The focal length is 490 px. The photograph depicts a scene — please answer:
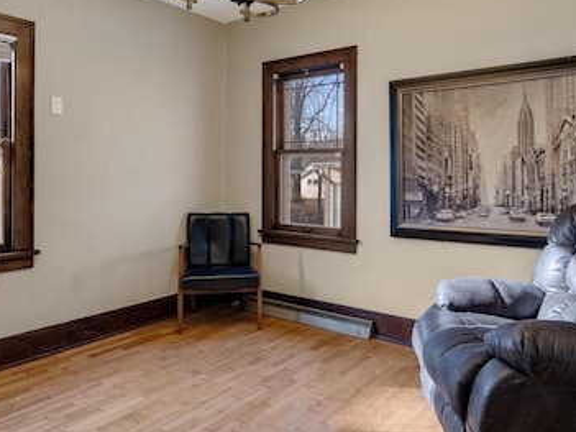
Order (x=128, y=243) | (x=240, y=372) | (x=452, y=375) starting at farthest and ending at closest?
(x=128, y=243) → (x=240, y=372) → (x=452, y=375)

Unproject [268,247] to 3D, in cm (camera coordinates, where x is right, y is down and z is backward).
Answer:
(-17, 26, -439)

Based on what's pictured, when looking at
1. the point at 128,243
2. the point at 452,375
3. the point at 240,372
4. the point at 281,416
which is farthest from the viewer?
the point at 128,243

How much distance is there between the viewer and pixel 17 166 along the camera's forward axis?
3201 mm

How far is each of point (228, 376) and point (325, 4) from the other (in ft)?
9.32

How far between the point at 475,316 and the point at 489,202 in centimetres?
91

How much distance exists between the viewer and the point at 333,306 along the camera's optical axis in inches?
157

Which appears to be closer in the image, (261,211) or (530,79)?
(530,79)

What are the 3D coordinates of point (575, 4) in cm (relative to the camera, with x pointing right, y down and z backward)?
(169, -125, -276)

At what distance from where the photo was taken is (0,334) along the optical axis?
3207 mm

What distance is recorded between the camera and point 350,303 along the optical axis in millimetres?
3897

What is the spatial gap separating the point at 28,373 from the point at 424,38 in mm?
3376

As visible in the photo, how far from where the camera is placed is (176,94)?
417cm

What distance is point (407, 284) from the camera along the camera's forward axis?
3570 millimetres

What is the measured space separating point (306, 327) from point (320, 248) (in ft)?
2.07

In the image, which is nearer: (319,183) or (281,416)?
(281,416)

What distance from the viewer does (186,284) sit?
381cm

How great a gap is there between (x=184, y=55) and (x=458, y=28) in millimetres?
2289

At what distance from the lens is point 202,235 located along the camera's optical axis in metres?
4.24

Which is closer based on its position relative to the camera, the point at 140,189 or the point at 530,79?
the point at 530,79

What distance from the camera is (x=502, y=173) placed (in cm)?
307

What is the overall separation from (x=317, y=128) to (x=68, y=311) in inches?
91.1

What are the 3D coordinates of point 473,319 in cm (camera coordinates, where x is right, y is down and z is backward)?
(92, 50, -248)
